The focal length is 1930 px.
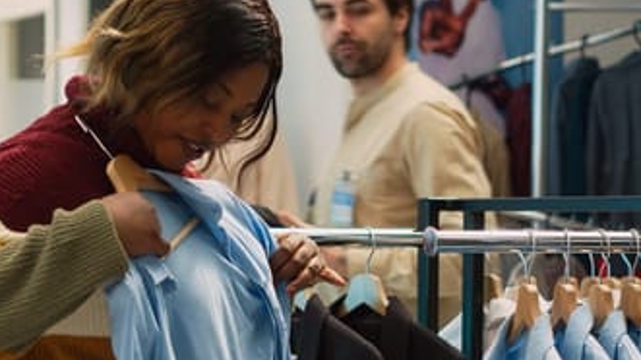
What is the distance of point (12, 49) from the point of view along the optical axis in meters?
8.57

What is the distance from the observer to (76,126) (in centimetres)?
196

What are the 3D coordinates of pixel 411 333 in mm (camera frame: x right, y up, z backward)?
(123, -209, -2628)

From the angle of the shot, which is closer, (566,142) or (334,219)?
(334,219)

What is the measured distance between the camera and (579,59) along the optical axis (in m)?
5.49

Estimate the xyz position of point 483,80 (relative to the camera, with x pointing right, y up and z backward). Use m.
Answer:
(0.49, 0.30, -5.86)

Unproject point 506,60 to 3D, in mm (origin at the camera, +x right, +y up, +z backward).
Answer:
(570, 366, -5966)

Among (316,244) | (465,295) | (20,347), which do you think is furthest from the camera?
(465,295)

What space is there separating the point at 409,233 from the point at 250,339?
516mm

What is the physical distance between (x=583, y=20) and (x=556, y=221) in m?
2.01

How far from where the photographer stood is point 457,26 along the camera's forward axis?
594cm

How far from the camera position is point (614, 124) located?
17.6ft

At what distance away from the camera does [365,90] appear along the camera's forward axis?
4914 millimetres

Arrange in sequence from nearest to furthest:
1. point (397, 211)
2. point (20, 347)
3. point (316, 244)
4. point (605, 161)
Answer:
point (20, 347)
point (316, 244)
point (397, 211)
point (605, 161)

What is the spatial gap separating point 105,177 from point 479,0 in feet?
13.4

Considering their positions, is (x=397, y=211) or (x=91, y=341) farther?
(x=397, y=211)

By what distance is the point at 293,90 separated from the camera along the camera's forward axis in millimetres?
6143

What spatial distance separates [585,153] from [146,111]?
365 centimetres

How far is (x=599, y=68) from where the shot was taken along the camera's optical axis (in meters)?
5.53

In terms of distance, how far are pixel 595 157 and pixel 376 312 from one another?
279 centimetres

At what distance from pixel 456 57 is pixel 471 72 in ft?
0.22

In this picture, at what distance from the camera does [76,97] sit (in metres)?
1.96

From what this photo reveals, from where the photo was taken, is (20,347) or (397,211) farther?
(397,211)
